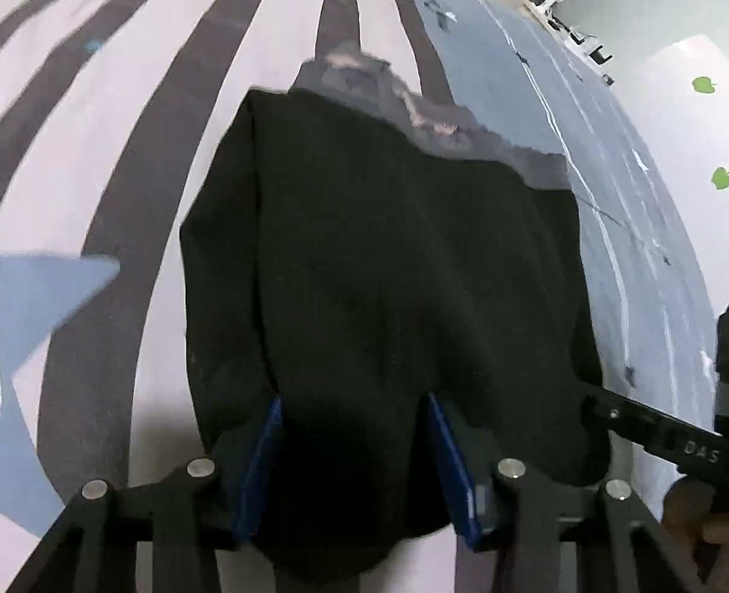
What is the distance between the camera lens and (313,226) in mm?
141

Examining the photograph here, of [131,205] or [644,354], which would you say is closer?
[131,205]

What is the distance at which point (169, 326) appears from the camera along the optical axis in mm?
148

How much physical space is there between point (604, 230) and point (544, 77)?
349 mm

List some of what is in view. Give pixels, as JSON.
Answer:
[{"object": "black garment", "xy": [385, 278]}]

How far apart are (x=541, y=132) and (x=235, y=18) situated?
1.255 ft

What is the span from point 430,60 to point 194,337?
37.1 cm

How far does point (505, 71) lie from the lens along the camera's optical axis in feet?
1.48

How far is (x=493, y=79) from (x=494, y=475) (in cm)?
49.2

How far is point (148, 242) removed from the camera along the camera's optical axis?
0.510ft

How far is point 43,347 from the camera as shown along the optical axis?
0.12 metres

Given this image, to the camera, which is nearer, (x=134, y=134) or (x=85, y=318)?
(x=85, y=318)

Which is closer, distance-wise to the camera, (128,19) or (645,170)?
(128,19)

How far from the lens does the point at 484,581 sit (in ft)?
0.56

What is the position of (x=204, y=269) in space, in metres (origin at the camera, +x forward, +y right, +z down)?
(0.149, -0.068, -0.012)

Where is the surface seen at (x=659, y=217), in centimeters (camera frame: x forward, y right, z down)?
(63.3, 66.3, -17.7)

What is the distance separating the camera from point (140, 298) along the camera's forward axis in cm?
14.5

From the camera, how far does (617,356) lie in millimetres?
321
